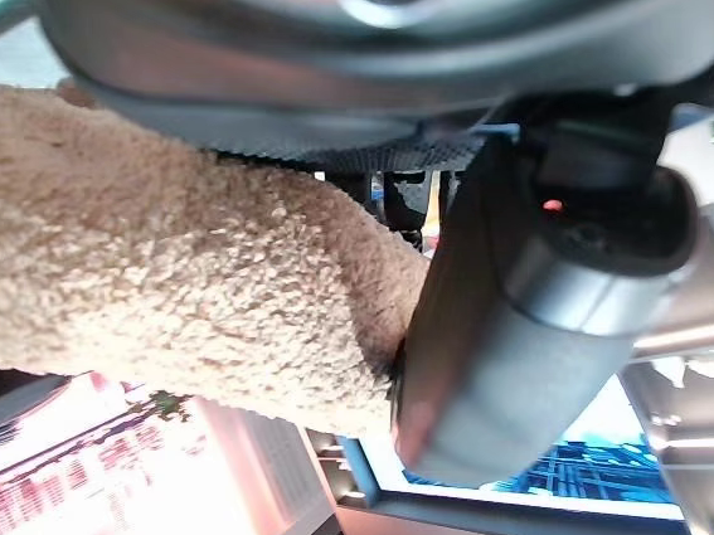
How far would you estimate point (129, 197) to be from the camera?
91 millimetres

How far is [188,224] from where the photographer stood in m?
0.089

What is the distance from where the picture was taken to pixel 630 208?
0.196 feet

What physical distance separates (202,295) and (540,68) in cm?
7.7

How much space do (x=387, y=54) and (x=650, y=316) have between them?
60mm

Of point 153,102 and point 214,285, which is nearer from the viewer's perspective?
point 153,102

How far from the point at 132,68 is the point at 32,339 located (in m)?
0.069

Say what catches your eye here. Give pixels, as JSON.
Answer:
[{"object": "cloth", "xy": [158, 298]}]

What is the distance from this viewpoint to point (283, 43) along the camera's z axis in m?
0.052

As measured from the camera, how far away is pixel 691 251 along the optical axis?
5.9 cm

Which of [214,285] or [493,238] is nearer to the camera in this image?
[493,238]

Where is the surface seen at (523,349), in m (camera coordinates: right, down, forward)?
(0.030, 0.015, 0.069)

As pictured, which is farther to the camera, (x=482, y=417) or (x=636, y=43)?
(x=482, y=417)

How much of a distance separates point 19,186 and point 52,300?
2.6 centimetres

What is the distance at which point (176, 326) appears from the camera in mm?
89

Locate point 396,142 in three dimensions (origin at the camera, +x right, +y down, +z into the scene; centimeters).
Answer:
(0.7, -2.4, 7.4)

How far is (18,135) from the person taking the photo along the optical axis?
93 millimetres

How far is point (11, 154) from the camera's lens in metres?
0.090
